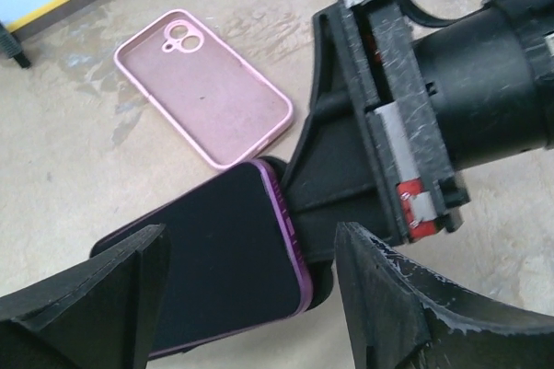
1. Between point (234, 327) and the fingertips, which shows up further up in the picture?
the fingertips
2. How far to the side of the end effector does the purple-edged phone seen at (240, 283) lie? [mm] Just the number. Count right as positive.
-7
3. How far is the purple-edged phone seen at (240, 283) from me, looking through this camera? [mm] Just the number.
171
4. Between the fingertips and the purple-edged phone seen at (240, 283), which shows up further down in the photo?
the purple-edged phone seen at (240, 283)
